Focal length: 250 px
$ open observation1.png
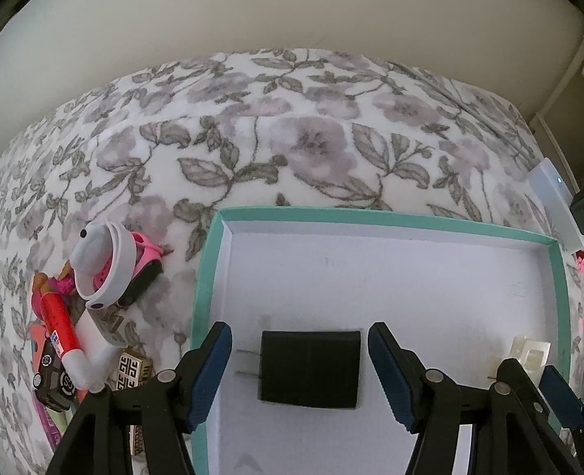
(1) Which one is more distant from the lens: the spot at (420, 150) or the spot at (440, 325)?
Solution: The spot at (420, 150) is more distant.
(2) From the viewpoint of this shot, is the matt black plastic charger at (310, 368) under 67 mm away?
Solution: no
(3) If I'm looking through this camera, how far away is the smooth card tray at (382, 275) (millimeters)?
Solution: 156 mm.
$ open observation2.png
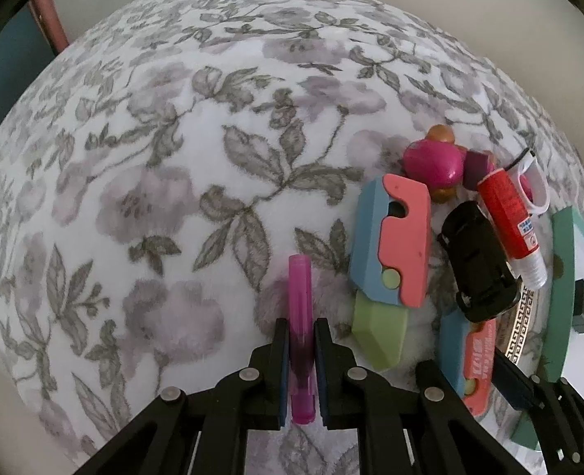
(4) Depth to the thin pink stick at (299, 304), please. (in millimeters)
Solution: 110 mm or so.
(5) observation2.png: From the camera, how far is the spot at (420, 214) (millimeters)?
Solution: The depth is 122 mm.
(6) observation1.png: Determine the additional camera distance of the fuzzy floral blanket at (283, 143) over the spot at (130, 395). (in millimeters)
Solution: About 143 mm.
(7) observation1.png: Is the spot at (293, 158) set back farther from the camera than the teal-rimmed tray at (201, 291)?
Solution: yes
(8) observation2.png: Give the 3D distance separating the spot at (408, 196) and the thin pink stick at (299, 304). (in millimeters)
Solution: Just about 80 mm.
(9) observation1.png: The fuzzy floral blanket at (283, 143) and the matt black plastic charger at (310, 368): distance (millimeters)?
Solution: Just about 170 mm.
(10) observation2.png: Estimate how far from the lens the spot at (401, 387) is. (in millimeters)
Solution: 113 mm from the camera.
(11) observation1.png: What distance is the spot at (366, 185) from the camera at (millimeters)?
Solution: It's 187 mm away.
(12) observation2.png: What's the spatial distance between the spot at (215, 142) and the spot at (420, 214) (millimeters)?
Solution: Close to 131 mm.
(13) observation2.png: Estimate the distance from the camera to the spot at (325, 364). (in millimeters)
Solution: Depth: 82 mm.
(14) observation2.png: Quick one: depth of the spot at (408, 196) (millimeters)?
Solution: Roughly 124 mm.
